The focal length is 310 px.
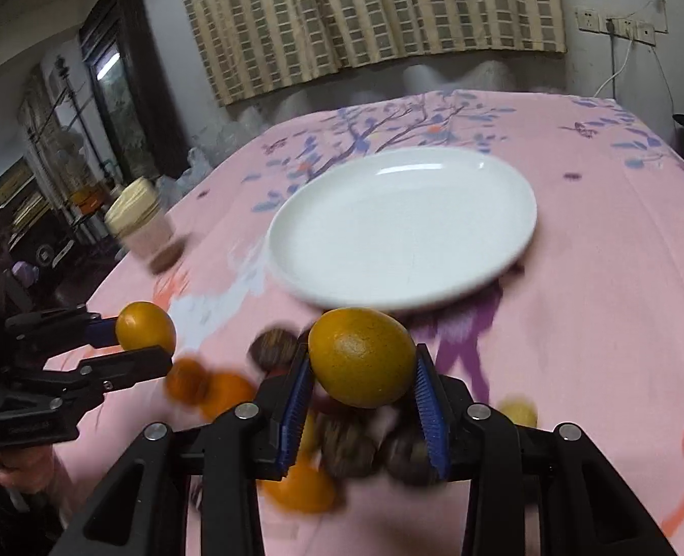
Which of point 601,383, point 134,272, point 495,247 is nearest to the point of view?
point 601,383

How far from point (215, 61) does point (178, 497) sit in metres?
1.53

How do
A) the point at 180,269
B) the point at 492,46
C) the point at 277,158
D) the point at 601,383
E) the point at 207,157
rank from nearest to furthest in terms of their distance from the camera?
the point at 601,383
the point at 180,269
the point at 277,158
the point at 492,46
the point at 207,157

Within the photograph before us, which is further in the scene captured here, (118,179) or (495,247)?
(118,179)

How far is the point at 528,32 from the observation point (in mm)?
607

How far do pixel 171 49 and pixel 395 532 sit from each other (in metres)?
1.88

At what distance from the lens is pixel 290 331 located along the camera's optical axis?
0.22 metres

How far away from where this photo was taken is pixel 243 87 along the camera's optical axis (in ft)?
3.54

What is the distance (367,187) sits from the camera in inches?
14.41

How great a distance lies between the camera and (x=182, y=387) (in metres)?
0.20

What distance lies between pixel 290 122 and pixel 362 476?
2.648ft

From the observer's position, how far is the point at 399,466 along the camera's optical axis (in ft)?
0.44

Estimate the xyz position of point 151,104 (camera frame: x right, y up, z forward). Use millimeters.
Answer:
(-999, 878, 1205)

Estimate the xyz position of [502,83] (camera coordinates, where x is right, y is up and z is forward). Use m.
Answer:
(0.552, 0.690, 0.840)

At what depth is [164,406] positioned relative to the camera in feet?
0.74

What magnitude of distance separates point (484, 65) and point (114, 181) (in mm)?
2261

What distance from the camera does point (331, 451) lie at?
149 millimetres

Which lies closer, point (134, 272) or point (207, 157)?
point (134, 272)

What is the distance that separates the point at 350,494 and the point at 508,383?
0.11 m

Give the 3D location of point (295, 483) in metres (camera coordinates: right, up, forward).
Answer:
(-0.025, -0.102, 0.131)

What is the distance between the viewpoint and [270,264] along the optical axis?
0.26 meters

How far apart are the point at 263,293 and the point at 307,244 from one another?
0.07 meters
